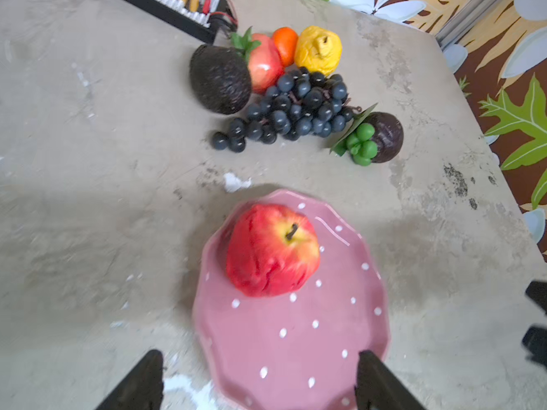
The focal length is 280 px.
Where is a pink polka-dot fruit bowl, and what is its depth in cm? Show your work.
Pixel: (281, 345)
Endpoints: (223, 394), (359, 234)
Apparent size = √((359 - 223)² + (394 - 234)²) = 210 px
True size ≈ 19.4 cm
Depth = focal length · true size / apparent size = 280 · 19.4 / 210 = 25.9 cm
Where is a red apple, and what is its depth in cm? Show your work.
Pixel: (274, 243)
Endpoints: (227, 250), (319, 250)
Apparent size = 319 - 227 = 92 px
True size ≈ 6.9 cm
Depth = focal length · true size / apparent size = 280 · 6.9 / 92 = 21.0 cm
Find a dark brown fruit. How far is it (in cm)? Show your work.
Pixel: (389, 134)
Endpoints: (371, 138), (403, 132)
Apparent size = √((403 - 371)² + (138 - 132)²) = 33 px
True size ≈ 4.1 cm
Depth = focal length · true size / apparent size = 280 · 4.1 / 33 = 34.8 cm
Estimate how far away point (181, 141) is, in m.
0.282
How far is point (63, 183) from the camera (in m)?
0.226
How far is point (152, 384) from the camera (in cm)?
8.6
